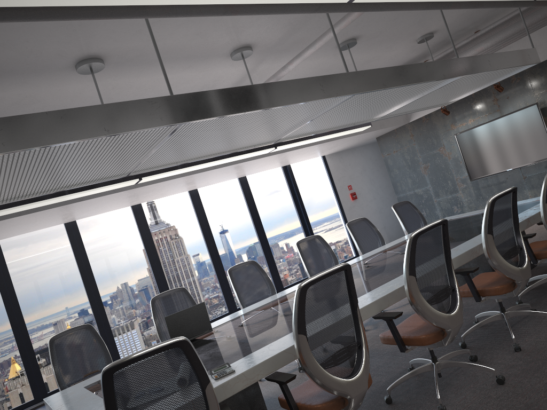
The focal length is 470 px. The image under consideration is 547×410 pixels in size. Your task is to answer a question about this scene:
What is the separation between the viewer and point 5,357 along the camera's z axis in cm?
699

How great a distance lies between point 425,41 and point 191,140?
4718 mm

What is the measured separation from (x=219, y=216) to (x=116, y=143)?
20.5ft

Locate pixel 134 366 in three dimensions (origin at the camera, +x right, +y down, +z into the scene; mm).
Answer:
(-614, 713, 2091)

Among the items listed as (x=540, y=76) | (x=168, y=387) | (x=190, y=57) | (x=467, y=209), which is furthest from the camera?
(x=467, y=209)

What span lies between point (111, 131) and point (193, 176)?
445 cm

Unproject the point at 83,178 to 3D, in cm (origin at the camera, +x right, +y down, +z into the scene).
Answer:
(-152, -21, 378)

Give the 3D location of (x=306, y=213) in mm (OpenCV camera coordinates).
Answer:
(719, 193, 10371)

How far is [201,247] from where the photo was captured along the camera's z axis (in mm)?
8994

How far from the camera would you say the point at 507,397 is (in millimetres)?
2940

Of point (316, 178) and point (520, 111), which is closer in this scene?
point (520, 111)

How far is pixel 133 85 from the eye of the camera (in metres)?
5.04

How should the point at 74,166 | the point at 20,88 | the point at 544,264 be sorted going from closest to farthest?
the point at 74,166
the point at 20,88
the point at 544,264

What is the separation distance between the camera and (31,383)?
709 cm

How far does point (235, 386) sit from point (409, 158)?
27.5ft

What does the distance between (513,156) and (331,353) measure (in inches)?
273

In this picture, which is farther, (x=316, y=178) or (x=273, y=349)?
(x=316, y=178)

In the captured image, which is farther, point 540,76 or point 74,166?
point 540,76

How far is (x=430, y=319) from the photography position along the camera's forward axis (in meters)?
3.10

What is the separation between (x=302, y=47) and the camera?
18.5 feet

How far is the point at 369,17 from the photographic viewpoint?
539cm

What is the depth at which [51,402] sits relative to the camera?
3.55 meters

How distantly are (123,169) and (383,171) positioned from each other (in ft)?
29.3
